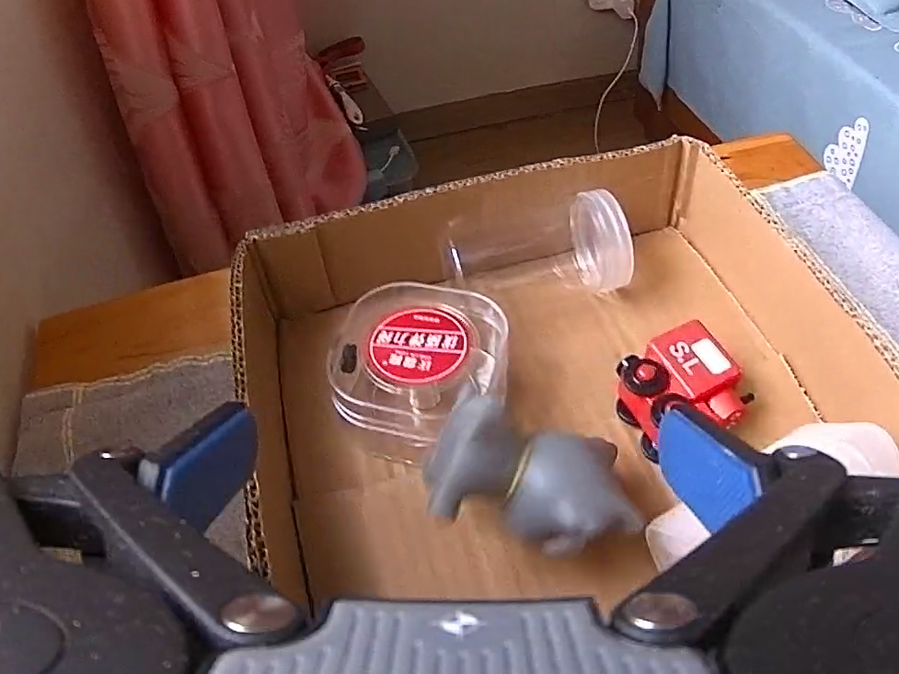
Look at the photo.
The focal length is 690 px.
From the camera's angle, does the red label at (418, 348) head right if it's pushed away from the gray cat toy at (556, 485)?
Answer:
no
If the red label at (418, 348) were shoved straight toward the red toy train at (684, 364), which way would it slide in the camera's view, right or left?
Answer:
right
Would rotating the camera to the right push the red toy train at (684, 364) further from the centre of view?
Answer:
no
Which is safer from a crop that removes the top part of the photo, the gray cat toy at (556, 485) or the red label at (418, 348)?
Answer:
the gray cat toy
